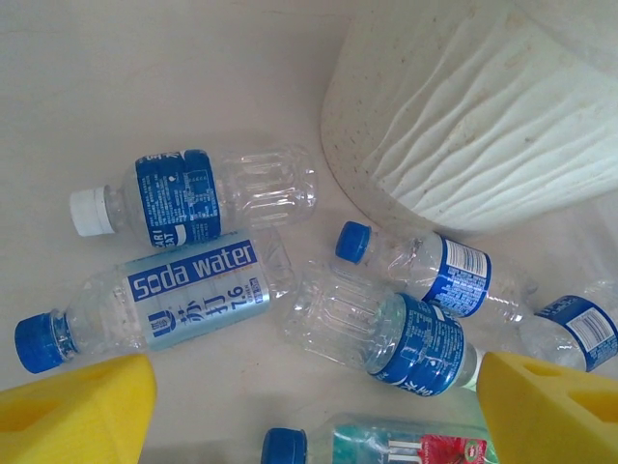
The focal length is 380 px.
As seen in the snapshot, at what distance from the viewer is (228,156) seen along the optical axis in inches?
12.75

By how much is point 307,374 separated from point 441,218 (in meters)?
0.15

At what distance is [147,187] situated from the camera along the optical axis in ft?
0.76

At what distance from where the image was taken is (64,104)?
0.30 meters

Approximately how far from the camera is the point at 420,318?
0.823 feet

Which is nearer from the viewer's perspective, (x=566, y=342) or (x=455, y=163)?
(x=455, y=163)

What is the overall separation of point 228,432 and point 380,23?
0.27m

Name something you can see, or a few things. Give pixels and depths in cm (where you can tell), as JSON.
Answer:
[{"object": "clear blue-label bottle", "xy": [396, 333]}, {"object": "soda water bottle", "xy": [164, 290]}, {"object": "white-capped blue-label bottle", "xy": [193, 193], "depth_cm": 23.9}]

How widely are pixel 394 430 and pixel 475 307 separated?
10.9 centimetres

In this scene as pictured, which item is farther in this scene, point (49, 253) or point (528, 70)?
point (49, 253)

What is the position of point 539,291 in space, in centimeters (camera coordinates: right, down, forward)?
(21.9, 5.7, 35.9)

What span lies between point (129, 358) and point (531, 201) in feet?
0.78

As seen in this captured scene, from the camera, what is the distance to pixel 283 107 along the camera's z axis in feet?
1.17

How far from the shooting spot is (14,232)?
261 mm

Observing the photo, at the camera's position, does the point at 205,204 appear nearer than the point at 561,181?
No

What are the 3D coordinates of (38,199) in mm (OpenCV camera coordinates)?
(-197, -23, 273)

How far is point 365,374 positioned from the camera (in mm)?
290

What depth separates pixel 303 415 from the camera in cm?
26.9
